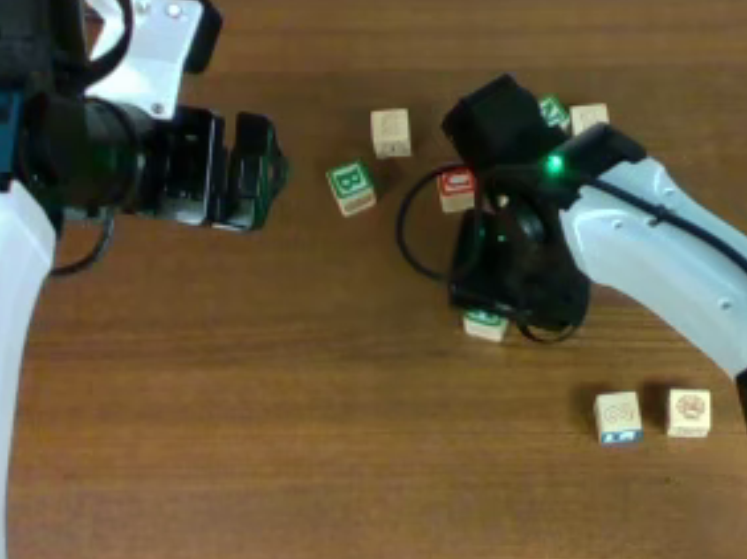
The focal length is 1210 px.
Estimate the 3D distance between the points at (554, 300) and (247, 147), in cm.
26.4
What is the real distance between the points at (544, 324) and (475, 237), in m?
0.081
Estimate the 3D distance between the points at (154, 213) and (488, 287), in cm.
25.5
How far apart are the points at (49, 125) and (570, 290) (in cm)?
43.3
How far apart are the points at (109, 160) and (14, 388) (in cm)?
16.4
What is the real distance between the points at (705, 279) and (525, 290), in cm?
25.3
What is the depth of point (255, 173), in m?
0.686
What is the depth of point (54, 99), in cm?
52.2
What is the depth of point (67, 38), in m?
0.589
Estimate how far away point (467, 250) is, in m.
0.856
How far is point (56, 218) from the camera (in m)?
0.533
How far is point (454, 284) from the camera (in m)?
0.846
